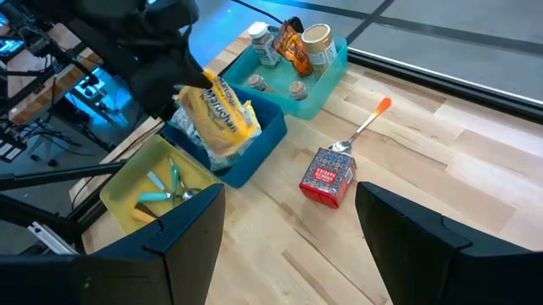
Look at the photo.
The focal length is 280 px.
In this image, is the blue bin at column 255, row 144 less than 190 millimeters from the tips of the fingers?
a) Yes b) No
b
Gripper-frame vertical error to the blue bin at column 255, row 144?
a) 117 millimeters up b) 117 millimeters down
b
